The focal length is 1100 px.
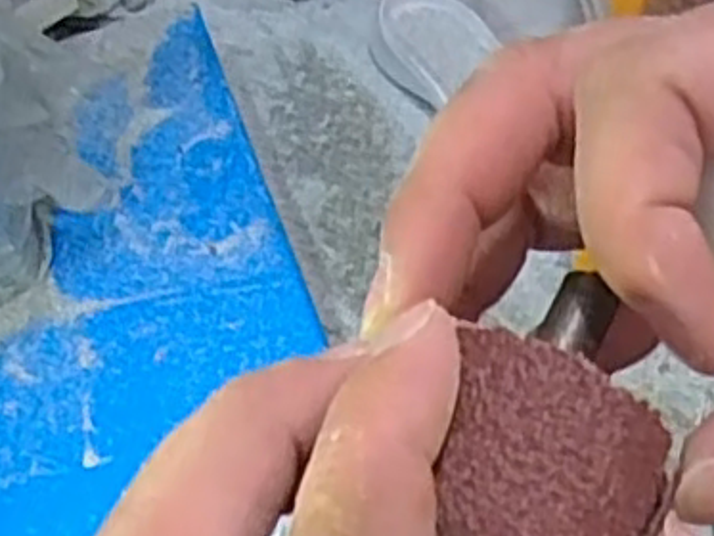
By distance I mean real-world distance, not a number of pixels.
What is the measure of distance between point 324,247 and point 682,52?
79.2 centimetres

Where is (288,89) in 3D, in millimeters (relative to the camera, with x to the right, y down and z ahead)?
(-66, -171, 1039)

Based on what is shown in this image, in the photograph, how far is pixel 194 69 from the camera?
1.004 meters

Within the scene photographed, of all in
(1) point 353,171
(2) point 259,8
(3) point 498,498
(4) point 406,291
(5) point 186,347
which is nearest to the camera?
(3) point 498,498

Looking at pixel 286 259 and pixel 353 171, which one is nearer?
pixel 286 259

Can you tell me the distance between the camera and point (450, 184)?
16.7cm

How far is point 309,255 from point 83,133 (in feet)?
0.740

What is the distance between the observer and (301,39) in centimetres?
107.3

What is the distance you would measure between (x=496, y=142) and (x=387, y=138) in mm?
841

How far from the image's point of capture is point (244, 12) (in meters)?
1.097

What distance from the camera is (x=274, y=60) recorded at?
3.473 ft

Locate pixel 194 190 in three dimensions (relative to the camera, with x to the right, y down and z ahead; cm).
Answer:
(-13.7, -6.6, 92.5)

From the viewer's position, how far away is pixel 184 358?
84.4cm

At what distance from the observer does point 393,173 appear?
3.203 feet

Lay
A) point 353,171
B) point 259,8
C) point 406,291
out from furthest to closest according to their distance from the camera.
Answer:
point 259,8
point 353,171
point 406,291

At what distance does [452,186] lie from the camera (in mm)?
167

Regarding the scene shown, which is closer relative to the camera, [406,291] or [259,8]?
[406,291]

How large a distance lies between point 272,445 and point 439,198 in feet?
0.154

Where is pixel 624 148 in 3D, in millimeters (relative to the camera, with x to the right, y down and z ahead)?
(38, -17, 155)

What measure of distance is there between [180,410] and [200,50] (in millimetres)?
363

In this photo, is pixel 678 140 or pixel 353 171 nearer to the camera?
pixel 678 140

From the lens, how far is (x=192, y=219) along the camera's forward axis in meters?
0.908

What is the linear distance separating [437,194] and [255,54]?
36.38 inches
